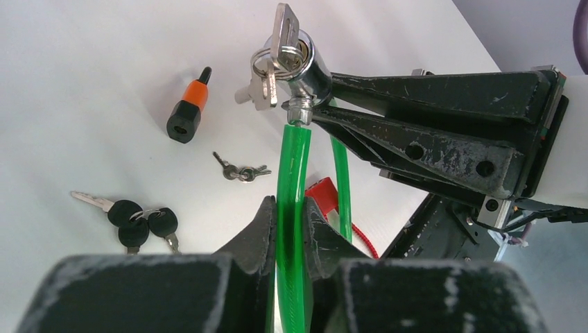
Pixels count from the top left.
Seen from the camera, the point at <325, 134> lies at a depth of 13.9 in.
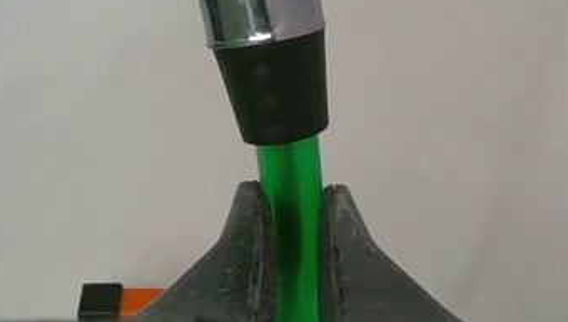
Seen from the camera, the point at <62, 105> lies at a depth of 17.5 in.
